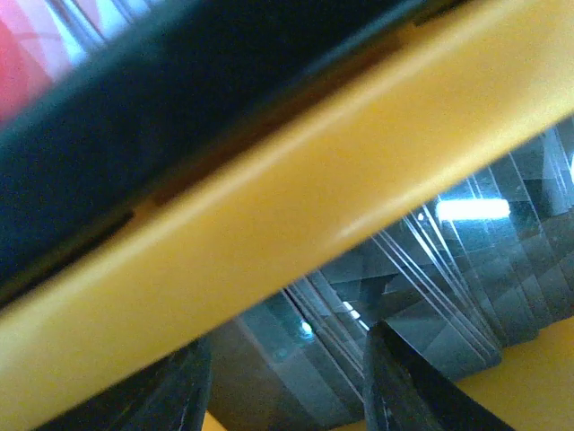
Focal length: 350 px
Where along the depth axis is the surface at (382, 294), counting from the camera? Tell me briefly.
Depth: 10.2 cm.
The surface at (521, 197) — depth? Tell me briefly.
Looks like 9.5 cm.
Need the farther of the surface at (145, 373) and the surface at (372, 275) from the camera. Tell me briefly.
My answer is the surface at (372, 275).
